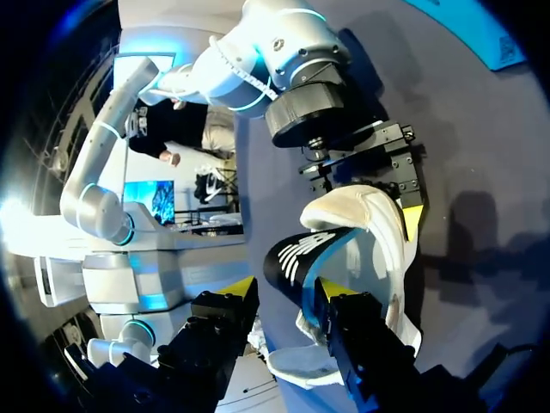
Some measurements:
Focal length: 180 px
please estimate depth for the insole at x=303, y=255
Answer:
Approximately 110 millimeters
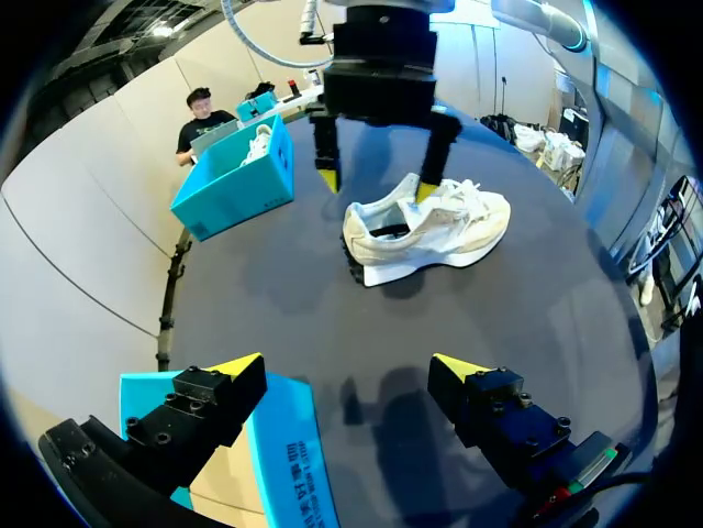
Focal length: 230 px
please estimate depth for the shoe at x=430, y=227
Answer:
Approximately 277 millimeters
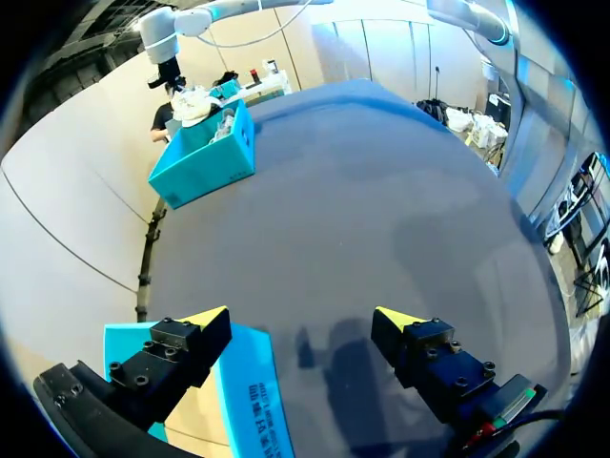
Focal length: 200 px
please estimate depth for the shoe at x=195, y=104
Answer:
Approximately 445 millimeters
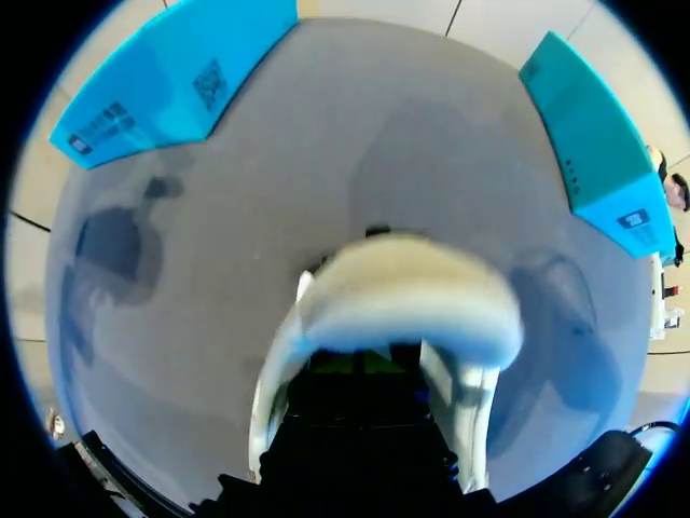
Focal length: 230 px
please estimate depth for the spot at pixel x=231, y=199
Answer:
Approximately 151 millimeters
